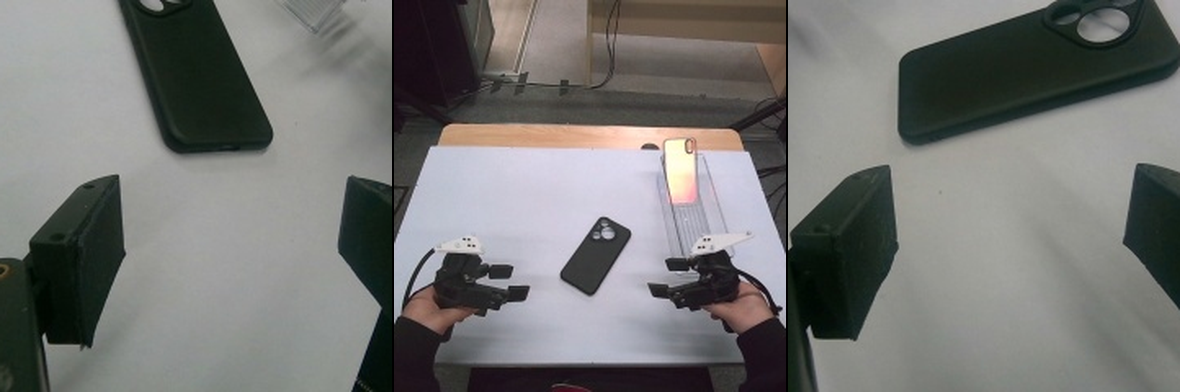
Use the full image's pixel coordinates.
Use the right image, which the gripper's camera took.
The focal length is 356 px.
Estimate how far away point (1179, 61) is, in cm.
18.4
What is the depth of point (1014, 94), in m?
0.199
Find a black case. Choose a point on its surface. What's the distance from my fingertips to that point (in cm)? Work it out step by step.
Where the fingertips would meet: pixel (1014, 216), depth ~ 11.2 cm
Black case: pixel (1038, 67), depth ~ 20.4 cm
Forward = object depth - fingertip depth = 20.4 - 11.2 = 9.2 cm
Right of the fingertips ~ 2.1 cm
Down from the fingertips ~ -8.0 cm
Total distance = sqrt(forward**2 + right**2 + down**2) = sqrt(9.2**2 + 2.1**2 + (-8.0)**2) = 12.4 cm
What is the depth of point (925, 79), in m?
0.226
